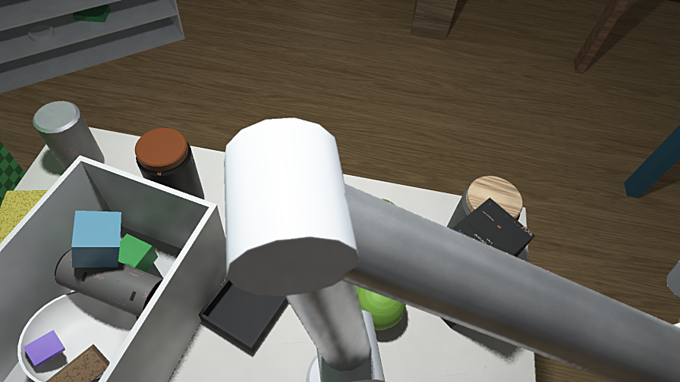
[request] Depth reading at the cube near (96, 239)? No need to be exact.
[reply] about 560 mm
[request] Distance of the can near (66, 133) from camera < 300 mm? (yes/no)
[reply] no
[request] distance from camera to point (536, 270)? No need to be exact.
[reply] about 292 mm
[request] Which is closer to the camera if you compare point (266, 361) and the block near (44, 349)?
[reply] the block near (44, 349)
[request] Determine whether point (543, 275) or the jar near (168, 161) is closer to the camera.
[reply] point (543, 275)
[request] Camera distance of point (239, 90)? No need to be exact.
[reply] about 2119 mm
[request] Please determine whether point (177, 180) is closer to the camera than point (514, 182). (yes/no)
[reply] yes
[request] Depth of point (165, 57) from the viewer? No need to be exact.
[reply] about 2207 mm
